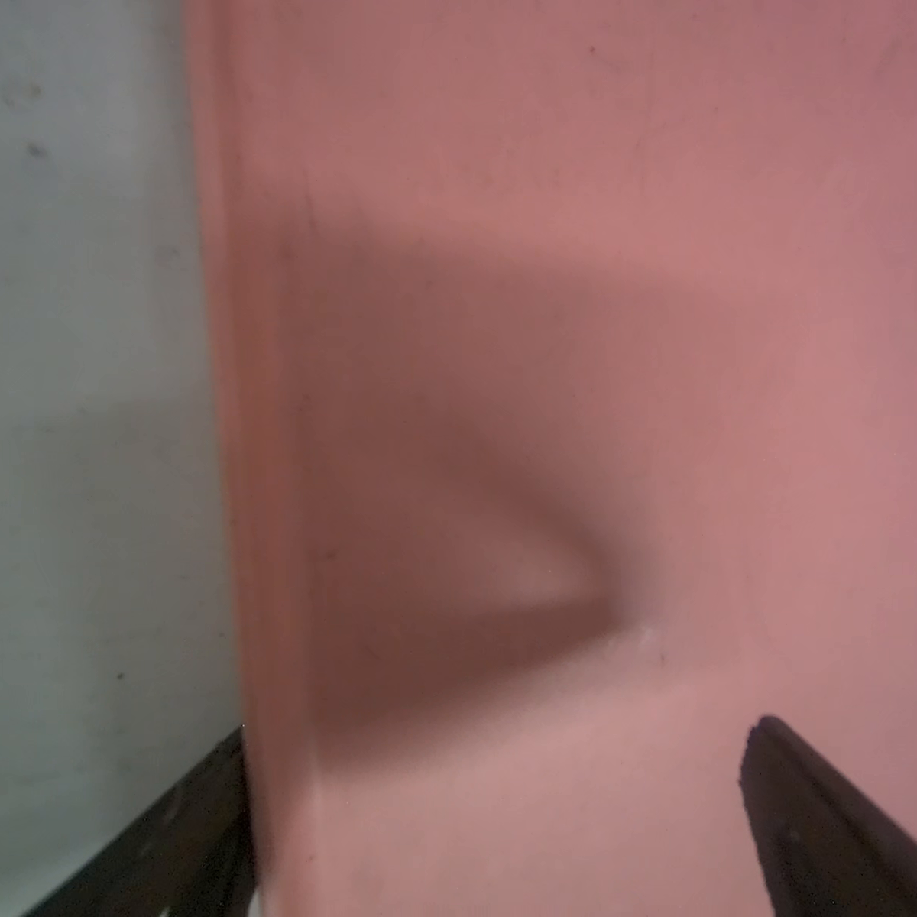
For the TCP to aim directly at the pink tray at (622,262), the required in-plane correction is 2.2 cm right and 7.3 cm up.
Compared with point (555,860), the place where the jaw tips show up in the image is higher.
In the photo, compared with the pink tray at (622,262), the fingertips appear lower.
